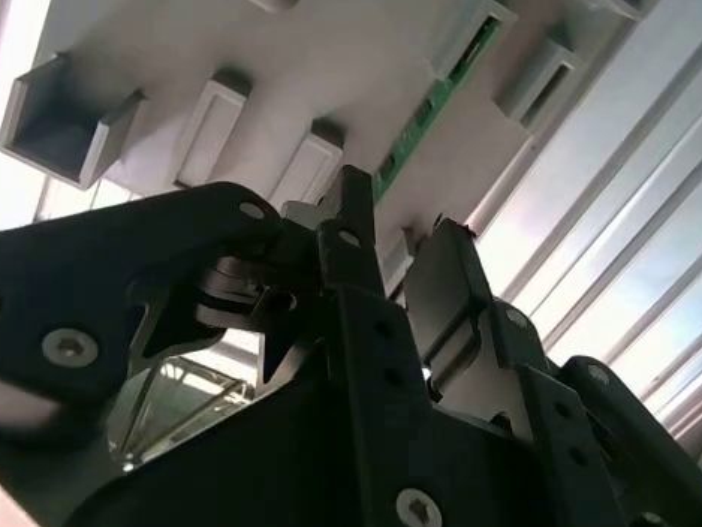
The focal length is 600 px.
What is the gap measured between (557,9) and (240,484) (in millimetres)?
238

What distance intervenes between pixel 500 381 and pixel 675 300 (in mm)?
269

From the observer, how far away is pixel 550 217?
11.80 inches

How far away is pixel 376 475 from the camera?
0.221 ft

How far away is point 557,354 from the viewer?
0.347m

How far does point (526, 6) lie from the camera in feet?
0.790

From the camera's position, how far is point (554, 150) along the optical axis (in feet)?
0.921

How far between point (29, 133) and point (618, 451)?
243 millimetres

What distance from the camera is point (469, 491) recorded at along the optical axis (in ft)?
0.262

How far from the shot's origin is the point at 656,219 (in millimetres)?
299

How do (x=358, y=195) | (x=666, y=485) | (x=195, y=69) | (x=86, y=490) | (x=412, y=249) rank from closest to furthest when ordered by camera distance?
(x=86, y=490) → (x=666, y=485) → (x=358, y=195) → (x=195, y=69) → (x=412, y=249)

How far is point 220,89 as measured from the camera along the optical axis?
248 mm

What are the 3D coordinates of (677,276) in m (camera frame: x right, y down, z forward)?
(0.177, 0.007, 0.317)

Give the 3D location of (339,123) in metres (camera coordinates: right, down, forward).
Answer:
(-0.005, -0.063, 0.267)

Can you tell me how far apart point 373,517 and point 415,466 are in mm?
10

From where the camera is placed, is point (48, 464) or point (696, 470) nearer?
point (48, 464)

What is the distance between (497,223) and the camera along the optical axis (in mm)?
302

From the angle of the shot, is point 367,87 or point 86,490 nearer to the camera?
point 86,490

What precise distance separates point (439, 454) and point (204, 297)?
5.3 centimetres

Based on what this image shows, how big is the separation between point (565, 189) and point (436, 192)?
65mm

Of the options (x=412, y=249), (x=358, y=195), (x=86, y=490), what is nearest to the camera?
(x=86, y=490)

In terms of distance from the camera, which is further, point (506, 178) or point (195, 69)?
point (506, 178)

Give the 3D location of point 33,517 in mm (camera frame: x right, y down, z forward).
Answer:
(-33, 27, 63)
